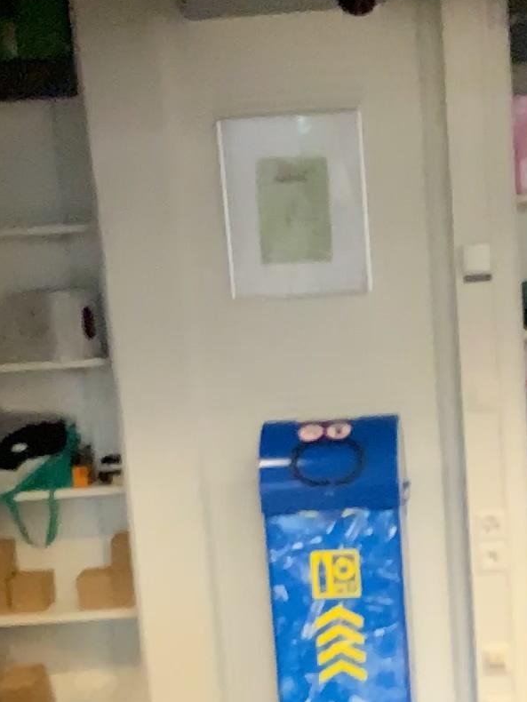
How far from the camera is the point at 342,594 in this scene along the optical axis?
3790 millimetres

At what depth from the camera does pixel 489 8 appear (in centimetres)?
409

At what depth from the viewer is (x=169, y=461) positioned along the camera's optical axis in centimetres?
433

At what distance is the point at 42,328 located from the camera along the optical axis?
4643 millimetres

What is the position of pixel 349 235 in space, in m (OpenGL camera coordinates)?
(0.25, 0.33, -4.23)

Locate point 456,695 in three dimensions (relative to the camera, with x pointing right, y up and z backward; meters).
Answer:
(0.57, -1.03, -4.18)

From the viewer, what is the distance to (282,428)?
3905mm

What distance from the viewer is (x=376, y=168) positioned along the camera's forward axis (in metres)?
4.21

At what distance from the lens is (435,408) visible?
4.21 meters

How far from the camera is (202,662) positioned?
4348mm

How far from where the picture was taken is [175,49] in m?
4.25

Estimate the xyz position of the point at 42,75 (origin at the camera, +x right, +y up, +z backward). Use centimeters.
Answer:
(-61, 76, -421)
